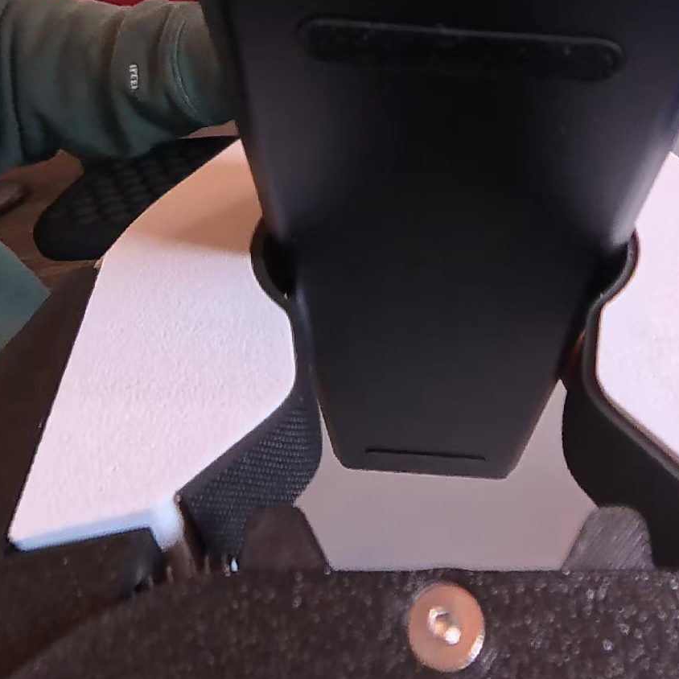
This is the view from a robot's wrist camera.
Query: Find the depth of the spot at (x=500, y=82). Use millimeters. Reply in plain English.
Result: Roughly 58 mm.
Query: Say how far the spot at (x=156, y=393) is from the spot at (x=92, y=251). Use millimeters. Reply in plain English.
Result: ~384 mm
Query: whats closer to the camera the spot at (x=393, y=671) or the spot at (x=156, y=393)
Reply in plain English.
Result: The spot at (x=393, y=671) is in front.
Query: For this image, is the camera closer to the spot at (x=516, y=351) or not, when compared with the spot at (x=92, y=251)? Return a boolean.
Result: true
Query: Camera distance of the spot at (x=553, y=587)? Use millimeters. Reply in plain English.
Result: 57 mm or so.
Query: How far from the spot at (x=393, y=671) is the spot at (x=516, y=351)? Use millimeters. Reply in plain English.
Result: Around 61 mm.
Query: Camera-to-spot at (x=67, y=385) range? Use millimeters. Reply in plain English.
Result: The depth is 83 mm.
